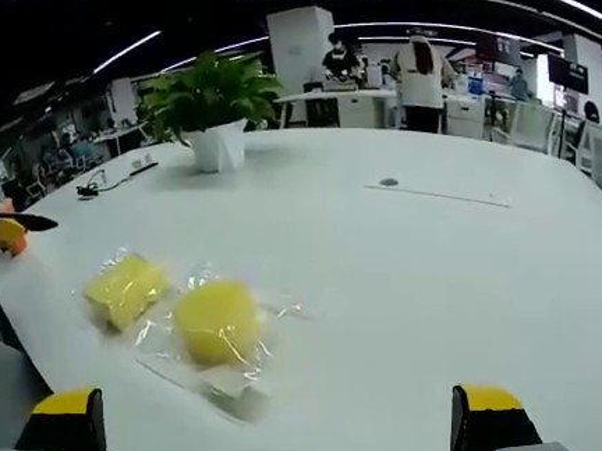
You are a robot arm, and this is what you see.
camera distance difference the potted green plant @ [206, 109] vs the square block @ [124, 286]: 368mm
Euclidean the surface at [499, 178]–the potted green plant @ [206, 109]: 716mm
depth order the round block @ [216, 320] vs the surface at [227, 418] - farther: The round block @ [216, 320]
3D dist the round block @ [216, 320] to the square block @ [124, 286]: 145mm
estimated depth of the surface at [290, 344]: 255mm
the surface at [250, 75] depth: 678mm
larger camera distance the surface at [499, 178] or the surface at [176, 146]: The surface at [176, 146]
